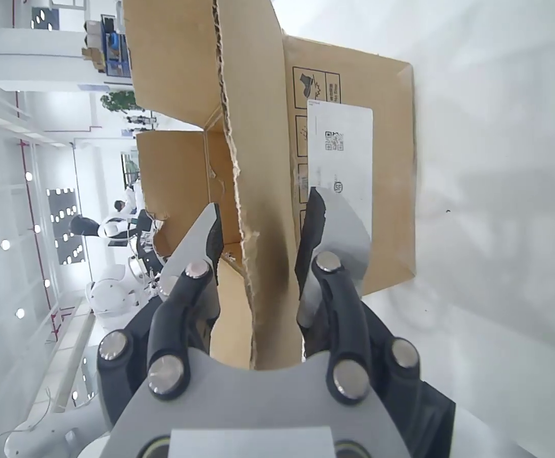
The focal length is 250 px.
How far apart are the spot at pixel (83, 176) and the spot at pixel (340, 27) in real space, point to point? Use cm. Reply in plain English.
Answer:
The distance from the spot at pixel (83, 176) to the spot at pixel (340, 27) is 933.0 cm.
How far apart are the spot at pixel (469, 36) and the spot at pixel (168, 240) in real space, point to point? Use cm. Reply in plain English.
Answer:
The distance from the spot at pixel (469, 36) to the spot at pixel (168, 240) is 48.4 cm.
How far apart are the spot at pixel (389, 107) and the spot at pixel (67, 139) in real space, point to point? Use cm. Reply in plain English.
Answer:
The distance from the spot at pixel (389, 107) to the spot at pixel (67, 139) is 947.8 cm.
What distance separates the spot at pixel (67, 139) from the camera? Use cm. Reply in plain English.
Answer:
Along the camera's viewing axis, the spot at pixel (67, 139) is 664.0 cm out.
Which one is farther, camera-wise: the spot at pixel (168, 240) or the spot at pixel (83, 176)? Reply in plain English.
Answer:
Between the spot at pixel (168, 240) and the spot at pixel (83, 176), the more distant from the lens is the spot at pixel (83, 176).
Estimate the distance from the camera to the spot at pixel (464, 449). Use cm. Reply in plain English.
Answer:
The spot at pixel (464, 449) sits 25.4 cm from the camera.
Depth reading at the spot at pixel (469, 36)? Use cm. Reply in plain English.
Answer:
Relative to the camera, the spot at pixel (469, 36) sits at a depth of 19.0 cm.
